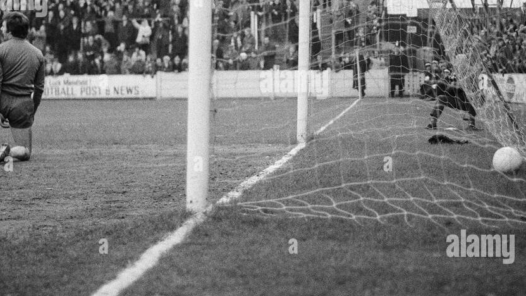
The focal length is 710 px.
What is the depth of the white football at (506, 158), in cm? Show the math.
Opposite edges: (492, 159), (523, 159)
True size ≈ 28.5 cm
Size in the image = 523 − 492 = 31 px
Distance from the camera = focal length × true size ÷ size in the image = 710 × 28.5 ÷ 31 = 652.7 cm
